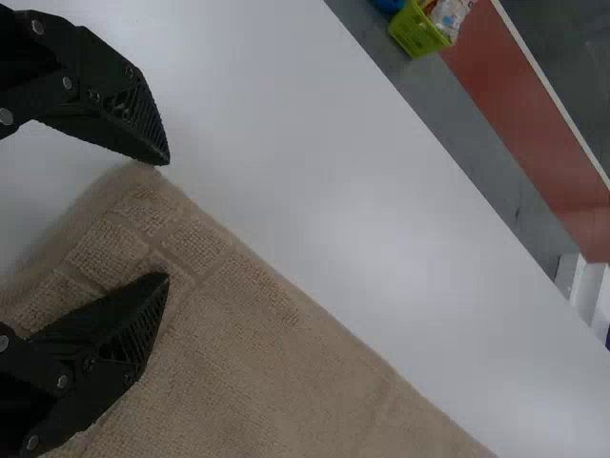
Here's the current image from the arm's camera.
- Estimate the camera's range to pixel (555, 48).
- ~2.81 meters
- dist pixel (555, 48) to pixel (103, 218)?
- ~3.56 meters
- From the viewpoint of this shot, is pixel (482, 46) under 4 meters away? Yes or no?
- yes
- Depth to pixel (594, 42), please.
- ~3.36 meters
